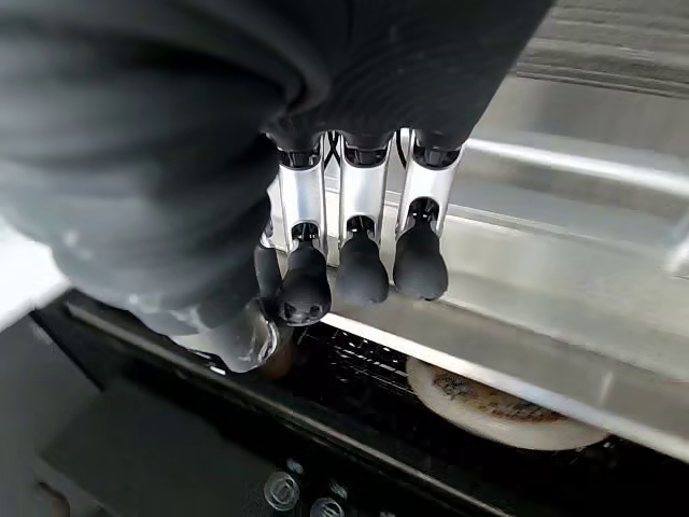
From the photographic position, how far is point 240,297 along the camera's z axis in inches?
3.06

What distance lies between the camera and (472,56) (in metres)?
0.07

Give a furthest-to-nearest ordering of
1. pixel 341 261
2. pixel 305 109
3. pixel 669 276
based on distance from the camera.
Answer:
pixel 669 276, pixel 341 261, pixel 305 109

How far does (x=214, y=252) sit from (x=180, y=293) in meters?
0.01

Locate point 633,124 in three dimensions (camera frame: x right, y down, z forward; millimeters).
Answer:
(140, -69, 155)

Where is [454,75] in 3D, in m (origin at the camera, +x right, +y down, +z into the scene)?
(0.027, -0.043, 0.074)

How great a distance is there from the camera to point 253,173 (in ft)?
0.20

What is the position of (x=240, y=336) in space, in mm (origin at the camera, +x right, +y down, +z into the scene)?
(-24, 17, 93)

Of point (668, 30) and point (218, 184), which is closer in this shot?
point (218, 184)

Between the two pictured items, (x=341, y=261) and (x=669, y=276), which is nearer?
(x=341, y=261)

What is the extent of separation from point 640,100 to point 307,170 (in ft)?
0.51

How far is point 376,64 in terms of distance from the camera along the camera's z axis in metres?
0.07

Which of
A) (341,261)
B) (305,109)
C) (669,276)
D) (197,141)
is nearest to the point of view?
(197,141)

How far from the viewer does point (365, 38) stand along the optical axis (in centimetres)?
6.2

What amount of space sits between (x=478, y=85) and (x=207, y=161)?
6.2 centimetres

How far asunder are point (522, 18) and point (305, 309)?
87 millimetres

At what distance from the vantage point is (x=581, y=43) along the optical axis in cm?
15.2

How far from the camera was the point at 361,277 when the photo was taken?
0.390ft

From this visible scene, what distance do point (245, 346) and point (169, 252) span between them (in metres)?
0.05

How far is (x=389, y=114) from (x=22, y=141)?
0.237 ft

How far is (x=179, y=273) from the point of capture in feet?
0.20

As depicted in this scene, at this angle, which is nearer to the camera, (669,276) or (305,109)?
(305,109)

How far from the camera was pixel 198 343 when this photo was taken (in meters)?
0.08
